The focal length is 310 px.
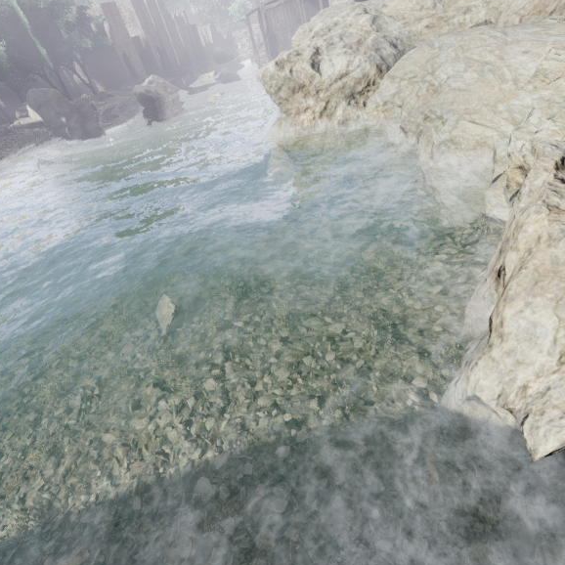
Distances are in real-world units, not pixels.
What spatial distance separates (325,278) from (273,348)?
74.4 inches

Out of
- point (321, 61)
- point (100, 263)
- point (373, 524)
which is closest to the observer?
point (373, 524)

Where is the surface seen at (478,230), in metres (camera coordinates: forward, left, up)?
(4.83, -3.04, 0.81)

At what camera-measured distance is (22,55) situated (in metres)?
34.0

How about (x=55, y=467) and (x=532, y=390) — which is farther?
(x=55, y=467)

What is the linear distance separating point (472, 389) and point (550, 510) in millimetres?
943

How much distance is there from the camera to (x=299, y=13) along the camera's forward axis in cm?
4206

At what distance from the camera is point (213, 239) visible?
825cm

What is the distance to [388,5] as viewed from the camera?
1197 centimetres

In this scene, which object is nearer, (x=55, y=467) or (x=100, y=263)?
(x=55, y=467)

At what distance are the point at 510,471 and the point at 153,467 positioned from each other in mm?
3587

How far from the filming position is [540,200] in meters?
2.74

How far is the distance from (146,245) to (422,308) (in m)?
7.38

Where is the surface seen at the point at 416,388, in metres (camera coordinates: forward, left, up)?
(3.47, -1.49, -1.18)

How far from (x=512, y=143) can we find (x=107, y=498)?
6.89 metres

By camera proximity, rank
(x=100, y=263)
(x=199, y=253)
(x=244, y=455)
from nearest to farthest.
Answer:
(x=244, y=455) < (x=199, y=253) < (x=100, y=263)

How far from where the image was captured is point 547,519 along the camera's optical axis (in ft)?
7.68

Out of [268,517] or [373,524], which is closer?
[373,524]

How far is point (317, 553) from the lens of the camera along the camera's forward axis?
2.64 meters

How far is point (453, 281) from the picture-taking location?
4473 mm

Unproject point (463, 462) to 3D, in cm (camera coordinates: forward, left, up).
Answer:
(279, -162, -161)

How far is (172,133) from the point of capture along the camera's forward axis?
858 inches

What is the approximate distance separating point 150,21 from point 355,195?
70.9 m
